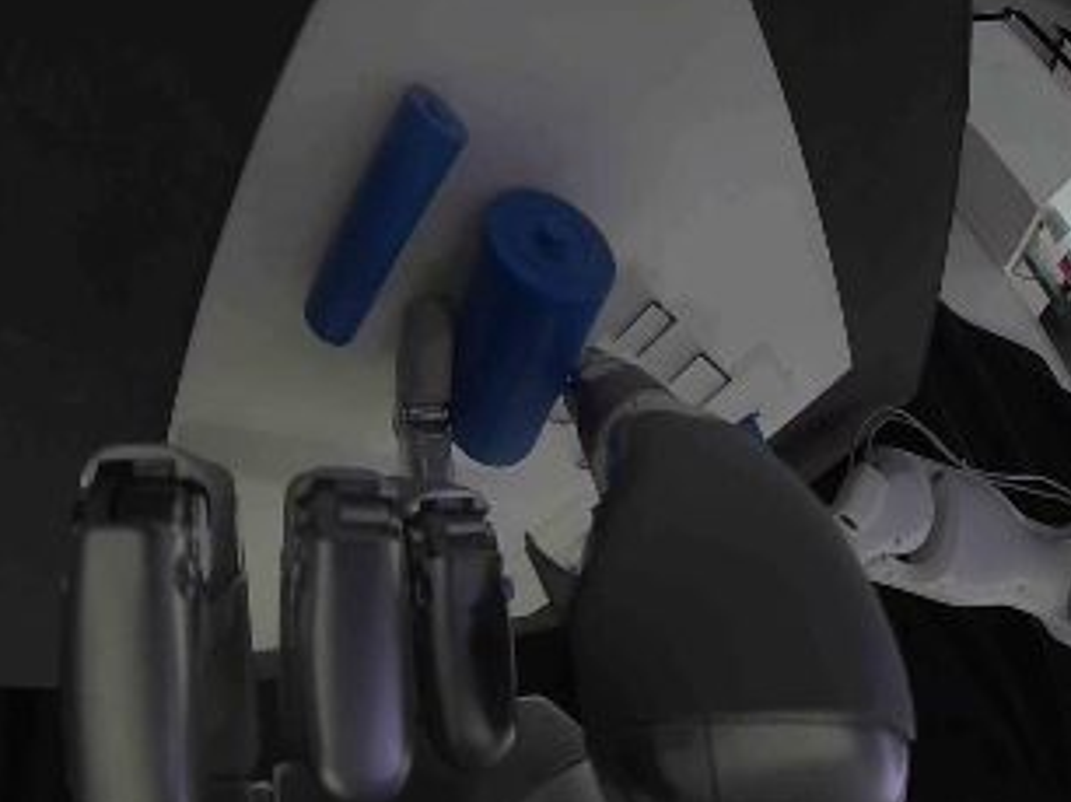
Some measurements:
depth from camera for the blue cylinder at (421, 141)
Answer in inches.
Its depth is about 3.1 inches.
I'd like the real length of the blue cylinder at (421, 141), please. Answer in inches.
around 2.0 inches
